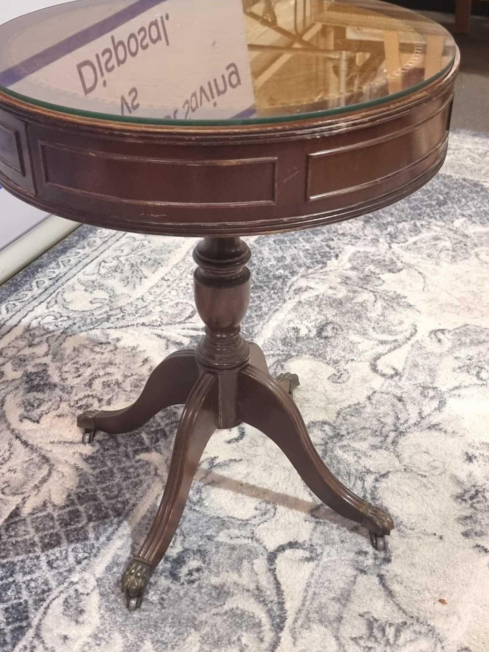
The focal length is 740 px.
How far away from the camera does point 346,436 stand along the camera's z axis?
1.42 m

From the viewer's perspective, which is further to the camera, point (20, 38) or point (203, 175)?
point (20, 38)

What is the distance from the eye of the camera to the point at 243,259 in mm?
1090

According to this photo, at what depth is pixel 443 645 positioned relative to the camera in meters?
1.04

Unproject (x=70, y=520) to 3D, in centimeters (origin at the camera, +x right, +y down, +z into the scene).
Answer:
(-29, 33, 123)

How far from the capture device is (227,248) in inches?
42.3

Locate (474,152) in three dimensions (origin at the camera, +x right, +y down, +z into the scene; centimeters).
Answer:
(82, -62, 262)

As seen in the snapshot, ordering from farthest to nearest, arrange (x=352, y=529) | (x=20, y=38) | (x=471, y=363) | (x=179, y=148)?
(x=471, y=363)
(x=352, y=529)
(x=20, y=38)
(x=179, y=148)

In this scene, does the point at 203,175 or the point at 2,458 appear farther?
the point at 2,458

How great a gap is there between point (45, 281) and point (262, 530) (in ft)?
3.28

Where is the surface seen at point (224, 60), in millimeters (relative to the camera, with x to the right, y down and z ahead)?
(-26, -337, 939)

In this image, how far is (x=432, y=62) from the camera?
0.90 m

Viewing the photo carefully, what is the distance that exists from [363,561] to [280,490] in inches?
7.9

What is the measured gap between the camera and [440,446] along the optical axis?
1.40 metres

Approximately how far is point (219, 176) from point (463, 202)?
5.60 feet

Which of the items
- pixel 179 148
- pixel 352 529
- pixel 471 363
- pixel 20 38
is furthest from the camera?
pixel 471 363

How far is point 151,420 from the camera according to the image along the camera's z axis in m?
1.46

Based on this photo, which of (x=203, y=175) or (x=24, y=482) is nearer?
(x=203, y=175)

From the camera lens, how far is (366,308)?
1.81 meters

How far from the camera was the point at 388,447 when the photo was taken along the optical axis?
1.39 meters

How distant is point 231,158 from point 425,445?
84 cm

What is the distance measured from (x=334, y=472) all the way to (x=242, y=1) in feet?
2.72

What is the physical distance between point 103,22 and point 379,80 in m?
0.47
